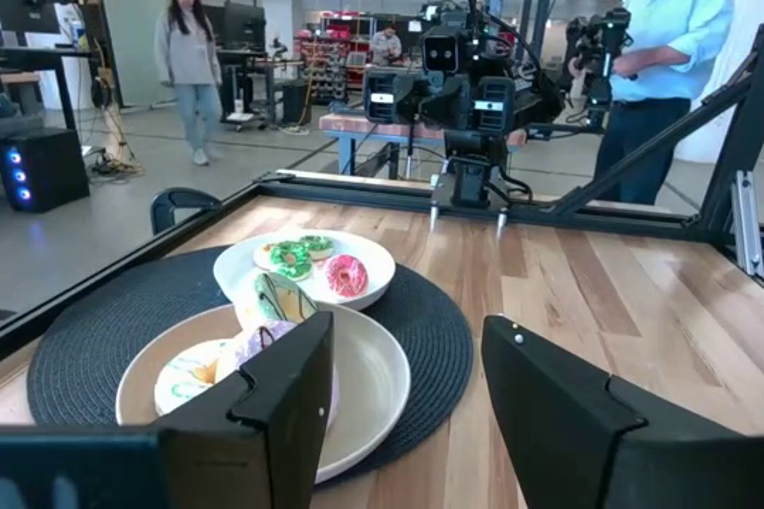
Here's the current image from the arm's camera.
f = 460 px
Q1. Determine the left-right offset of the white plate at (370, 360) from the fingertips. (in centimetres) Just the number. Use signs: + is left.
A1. 1.5

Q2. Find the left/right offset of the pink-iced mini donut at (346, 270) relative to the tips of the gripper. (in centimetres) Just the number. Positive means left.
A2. 4.2

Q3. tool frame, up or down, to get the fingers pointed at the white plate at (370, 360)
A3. down

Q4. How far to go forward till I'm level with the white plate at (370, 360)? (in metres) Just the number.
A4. 0.219

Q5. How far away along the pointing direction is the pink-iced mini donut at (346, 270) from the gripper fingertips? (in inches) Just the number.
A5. 13.8

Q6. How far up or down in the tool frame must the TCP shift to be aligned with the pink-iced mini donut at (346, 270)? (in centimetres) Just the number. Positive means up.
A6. -12.0

